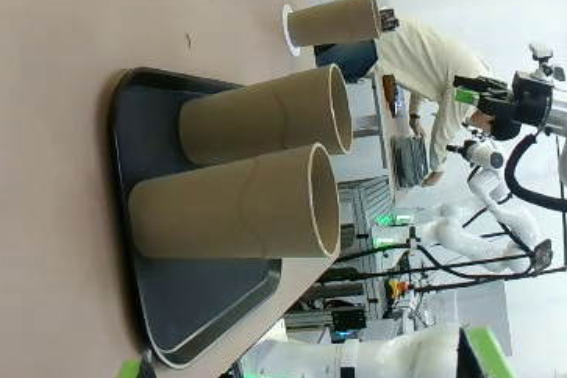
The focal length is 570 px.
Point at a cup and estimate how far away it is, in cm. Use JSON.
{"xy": [267, 205], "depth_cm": 38.4}
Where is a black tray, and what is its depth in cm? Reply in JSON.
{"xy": [188, 299], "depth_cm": 50.9}
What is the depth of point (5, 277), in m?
0.297
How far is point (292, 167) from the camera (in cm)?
38.4
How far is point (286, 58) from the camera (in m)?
1.001
